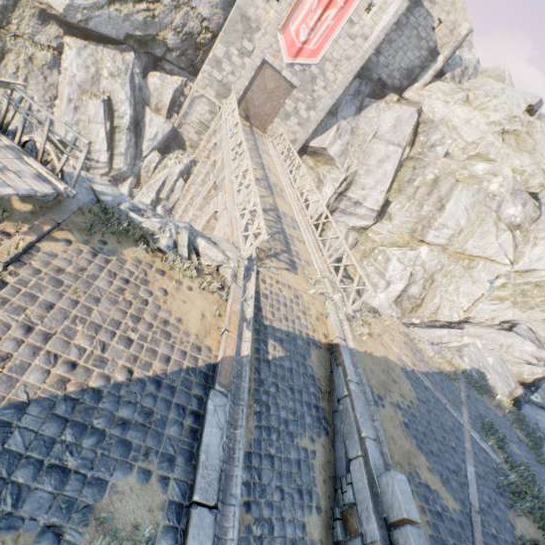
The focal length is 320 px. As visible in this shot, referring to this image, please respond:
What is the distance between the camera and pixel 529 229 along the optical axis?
2326 centimetres

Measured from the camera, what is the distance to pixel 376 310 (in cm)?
1307

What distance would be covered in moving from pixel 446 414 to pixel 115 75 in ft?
81.3

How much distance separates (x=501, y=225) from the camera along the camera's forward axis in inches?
905

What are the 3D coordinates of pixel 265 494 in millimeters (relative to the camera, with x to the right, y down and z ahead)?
(-150, 4049, 5941)

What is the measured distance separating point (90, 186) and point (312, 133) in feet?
72.8

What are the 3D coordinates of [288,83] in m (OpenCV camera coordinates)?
(1.14, -13.62, 22.48)

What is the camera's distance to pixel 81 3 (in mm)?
17179

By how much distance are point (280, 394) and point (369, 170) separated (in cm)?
2311

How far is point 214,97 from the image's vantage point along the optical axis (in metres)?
22.2

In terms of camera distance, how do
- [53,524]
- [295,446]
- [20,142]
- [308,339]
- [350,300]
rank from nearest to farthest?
[53,524]
[20,142]
[295,446]
[308,339]
[350,300]

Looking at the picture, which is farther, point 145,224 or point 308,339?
point 308,339

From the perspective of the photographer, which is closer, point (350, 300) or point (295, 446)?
point (295, 446)

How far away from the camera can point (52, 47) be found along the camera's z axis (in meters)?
18.5

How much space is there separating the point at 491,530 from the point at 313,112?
79.7 ft

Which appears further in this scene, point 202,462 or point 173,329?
point 173,329

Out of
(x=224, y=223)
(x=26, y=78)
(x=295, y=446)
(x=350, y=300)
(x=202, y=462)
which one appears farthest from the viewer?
(x=26, y=78)

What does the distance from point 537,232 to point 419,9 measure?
59.6ft

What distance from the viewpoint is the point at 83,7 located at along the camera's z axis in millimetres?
17325

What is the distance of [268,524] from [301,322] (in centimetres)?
480

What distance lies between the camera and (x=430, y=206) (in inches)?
989

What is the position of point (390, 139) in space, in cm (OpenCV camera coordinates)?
(949, -1078, 2583)

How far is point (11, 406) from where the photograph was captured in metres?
3.69
